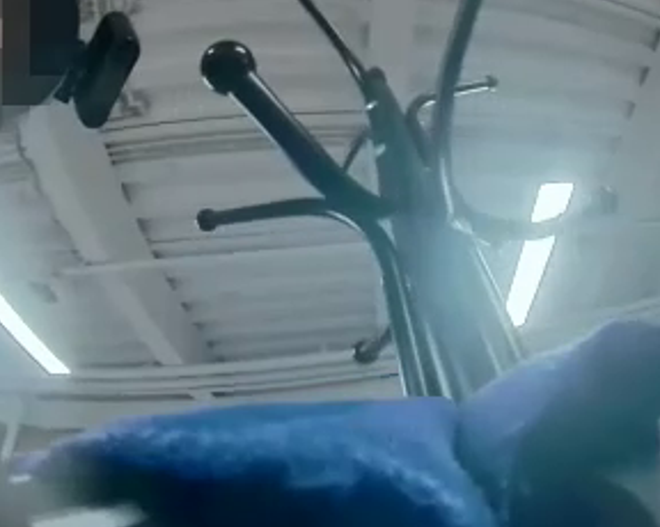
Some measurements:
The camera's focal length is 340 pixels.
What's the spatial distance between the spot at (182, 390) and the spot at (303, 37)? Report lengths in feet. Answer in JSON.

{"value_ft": 8.8}

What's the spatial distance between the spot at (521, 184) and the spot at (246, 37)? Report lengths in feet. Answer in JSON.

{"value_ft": 6.0}

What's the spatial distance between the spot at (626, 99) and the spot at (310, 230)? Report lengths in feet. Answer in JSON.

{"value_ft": 7.4}

